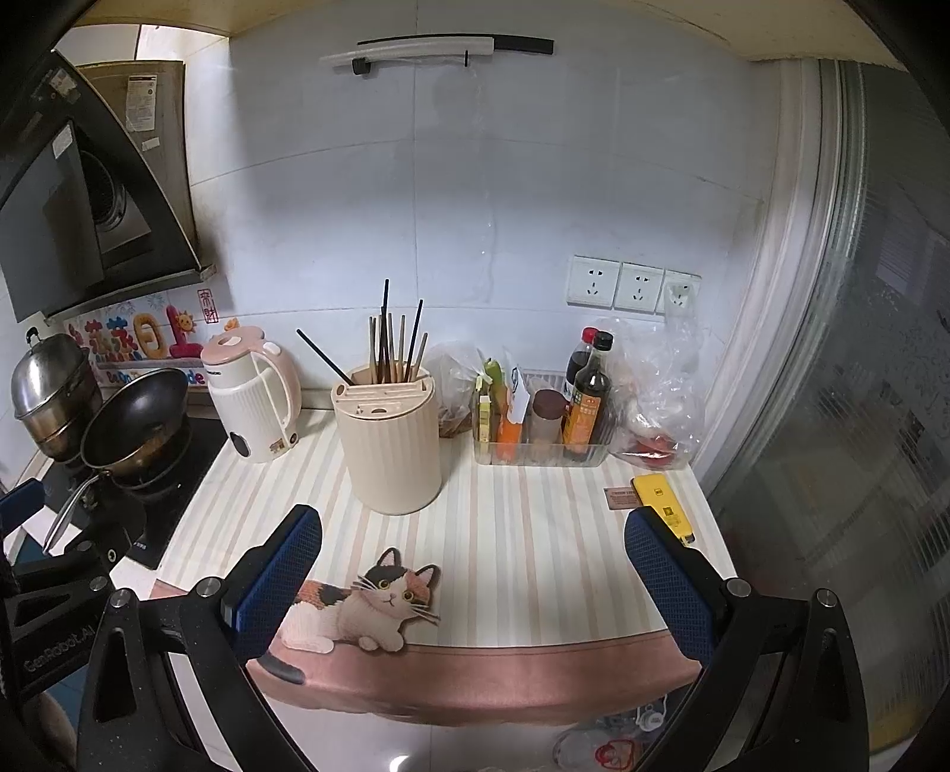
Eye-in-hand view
The move from the dark chopstick seen at <407, 379> to the cream utensil holder seen at <387, 424> in camera left/right, up/down and forward/back is 1.2 centimetres left, 6.3 centimetres down and 8.0 centimetres back.
To get the dark chopstick seen at <407, 379> to the position of the plastic bag seen at <453, 363>, move it in camera terms 6.1 centimetres right, 3.7 centimetres up and 11.7 centimetres forward.
